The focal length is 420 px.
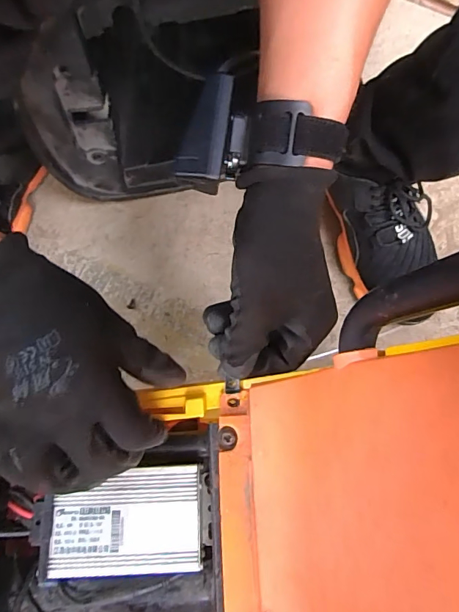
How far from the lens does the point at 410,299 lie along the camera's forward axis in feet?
0.56

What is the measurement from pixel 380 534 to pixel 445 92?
31.0cm

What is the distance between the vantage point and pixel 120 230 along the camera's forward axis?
0.53 metres

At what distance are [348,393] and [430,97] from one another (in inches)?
10.35

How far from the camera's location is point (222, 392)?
0.30 m

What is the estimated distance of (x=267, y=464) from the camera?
0.26 metres

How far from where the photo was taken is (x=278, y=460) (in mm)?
255

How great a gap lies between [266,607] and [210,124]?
0.948 ft

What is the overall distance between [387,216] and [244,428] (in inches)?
11.45

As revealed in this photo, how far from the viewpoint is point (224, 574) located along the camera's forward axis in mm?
260

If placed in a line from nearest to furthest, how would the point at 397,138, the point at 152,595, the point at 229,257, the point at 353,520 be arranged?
1. the point at 353,520
2. the point at 152,595
3. the point at 397,138
4. the point at 229,257

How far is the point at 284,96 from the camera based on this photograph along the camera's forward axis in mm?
239

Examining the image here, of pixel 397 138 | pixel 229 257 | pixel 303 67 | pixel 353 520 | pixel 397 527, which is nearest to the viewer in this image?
pixel 397 527

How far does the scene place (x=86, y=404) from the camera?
235 mm

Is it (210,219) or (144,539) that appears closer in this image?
(144,539)

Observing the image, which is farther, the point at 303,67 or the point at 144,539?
the point at 144,539

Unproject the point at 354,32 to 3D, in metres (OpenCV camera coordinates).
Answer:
(0.066, -0.144, 0.224)

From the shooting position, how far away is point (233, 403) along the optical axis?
0.979 ft

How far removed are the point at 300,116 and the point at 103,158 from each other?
11.90 inches

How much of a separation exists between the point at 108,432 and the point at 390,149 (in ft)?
1.13

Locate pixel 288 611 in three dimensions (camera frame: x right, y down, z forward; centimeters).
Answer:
(3.3, 16.9, 23.6)

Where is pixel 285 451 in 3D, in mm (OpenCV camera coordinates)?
(33, 87, 253)

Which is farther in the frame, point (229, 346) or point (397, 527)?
point (229, 346)
